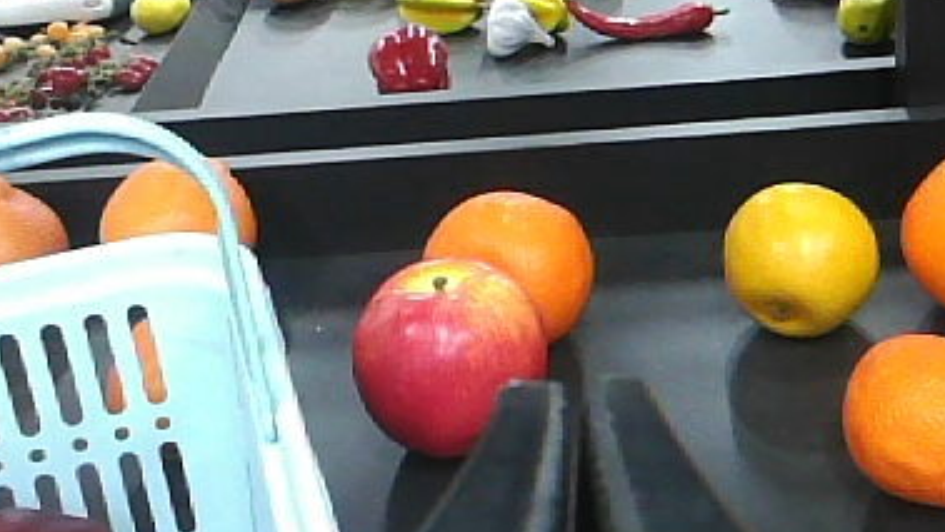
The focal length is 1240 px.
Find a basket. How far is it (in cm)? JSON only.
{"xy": [206, 488], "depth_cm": 53.2}
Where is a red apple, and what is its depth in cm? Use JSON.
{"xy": [446, 333], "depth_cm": 58.3}
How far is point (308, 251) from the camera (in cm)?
85.9
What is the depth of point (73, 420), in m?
0.52
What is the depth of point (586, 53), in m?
1.24
